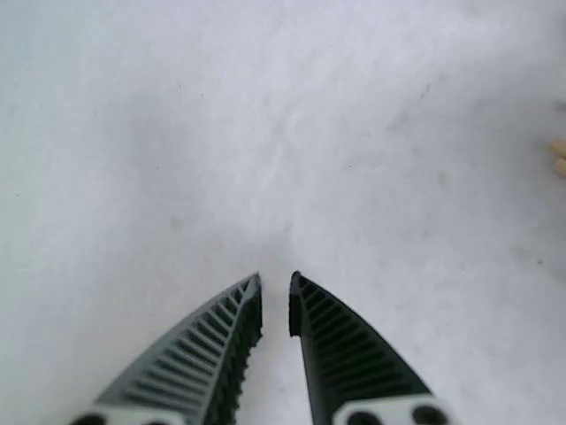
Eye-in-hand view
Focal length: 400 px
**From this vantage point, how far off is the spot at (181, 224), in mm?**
~176mm

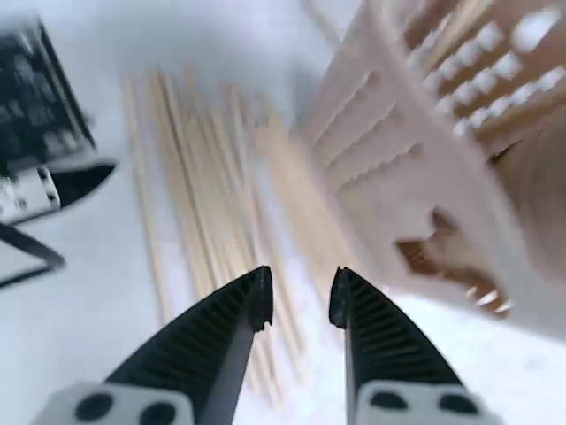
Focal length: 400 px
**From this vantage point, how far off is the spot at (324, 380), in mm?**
~261mm

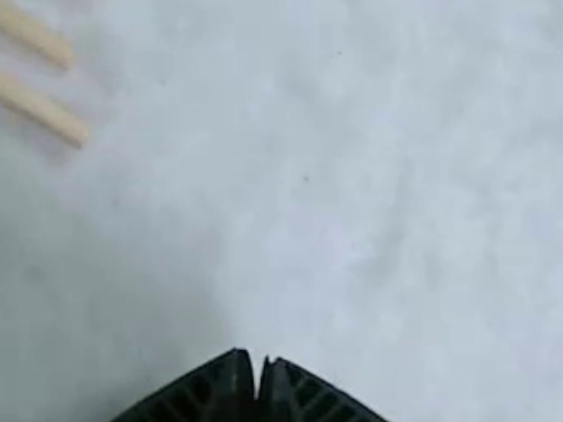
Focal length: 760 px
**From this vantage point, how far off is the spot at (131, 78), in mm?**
~142mm

